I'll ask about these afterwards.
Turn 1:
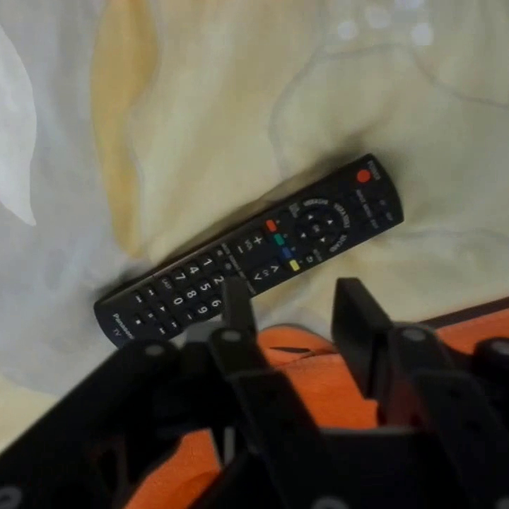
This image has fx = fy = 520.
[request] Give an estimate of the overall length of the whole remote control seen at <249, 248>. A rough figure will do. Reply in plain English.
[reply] That's around 8 inches.
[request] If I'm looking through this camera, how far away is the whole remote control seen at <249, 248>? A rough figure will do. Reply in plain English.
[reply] Close to 13 inches.
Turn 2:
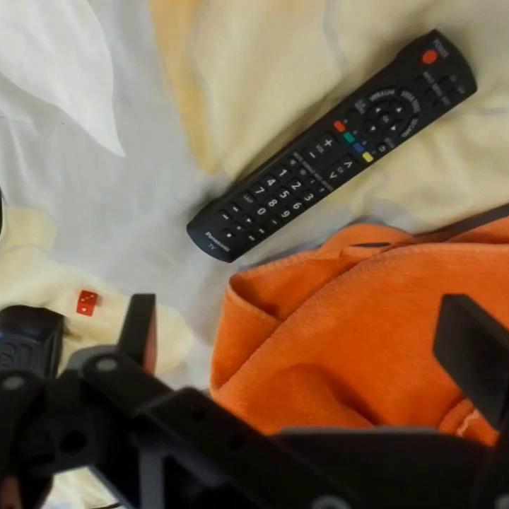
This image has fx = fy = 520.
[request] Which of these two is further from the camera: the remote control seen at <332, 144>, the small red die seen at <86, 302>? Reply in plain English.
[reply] That's the small red die.
